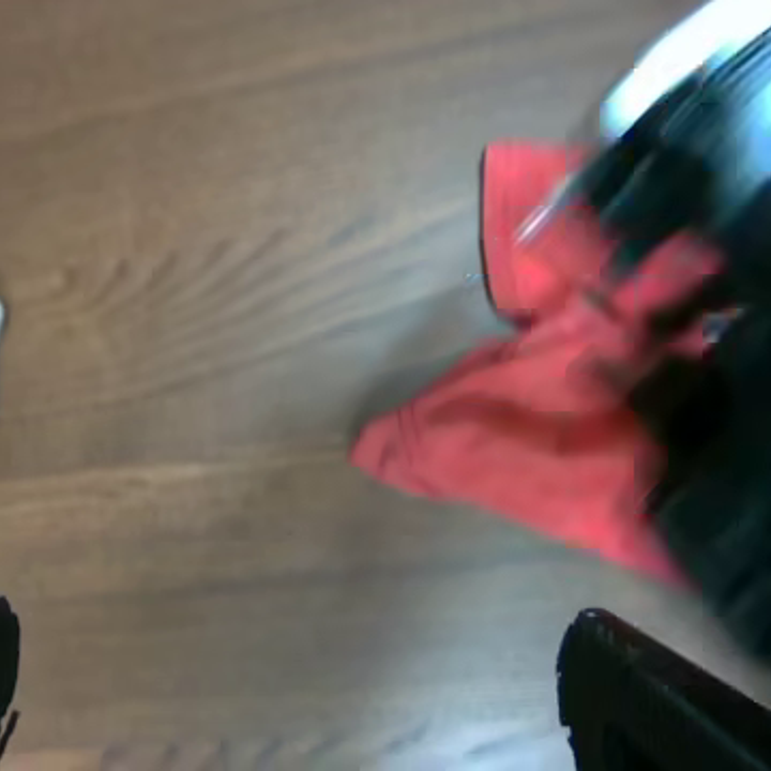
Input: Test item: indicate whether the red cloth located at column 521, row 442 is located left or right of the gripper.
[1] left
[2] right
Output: [2] right
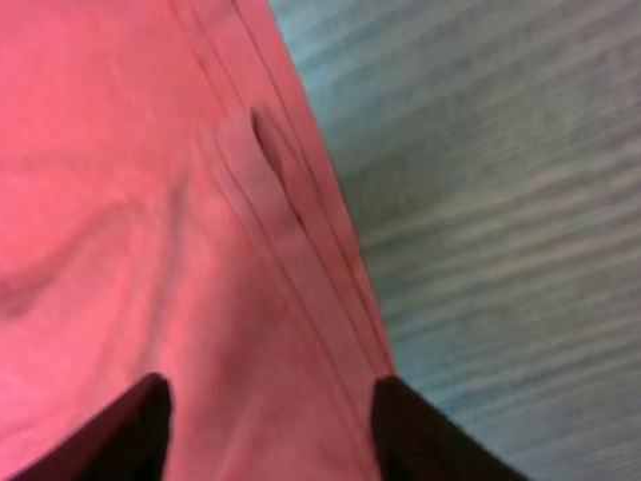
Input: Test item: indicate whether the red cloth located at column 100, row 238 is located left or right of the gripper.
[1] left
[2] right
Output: [1] left
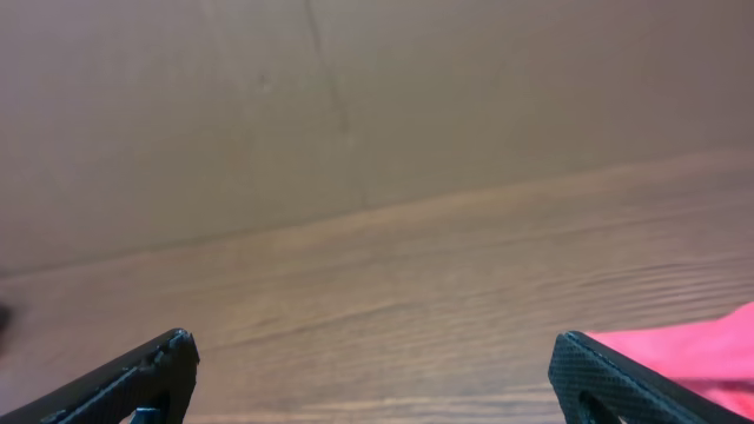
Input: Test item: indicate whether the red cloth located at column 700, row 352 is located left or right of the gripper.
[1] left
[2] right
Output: [2] right
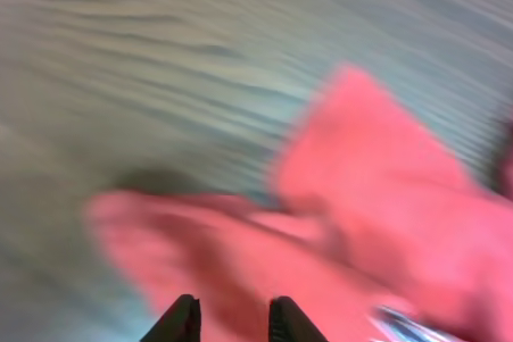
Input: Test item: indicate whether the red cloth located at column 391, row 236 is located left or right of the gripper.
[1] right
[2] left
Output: [1] right
